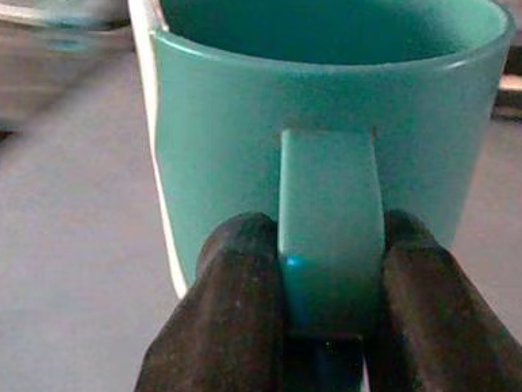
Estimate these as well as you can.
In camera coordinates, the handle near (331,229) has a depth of 0.08m.
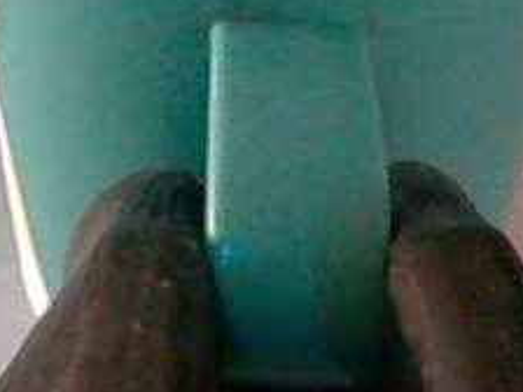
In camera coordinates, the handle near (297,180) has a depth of 0.08m.
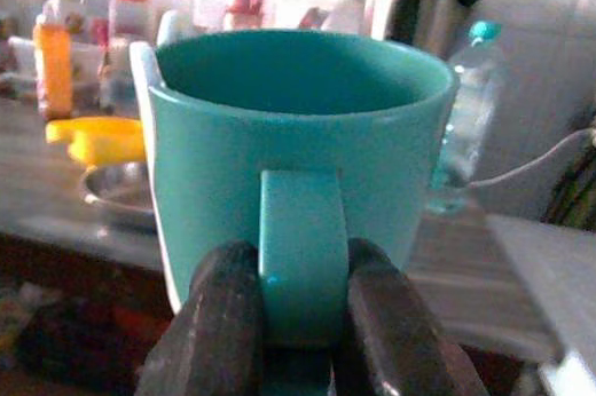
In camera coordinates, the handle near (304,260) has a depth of 0.07m.
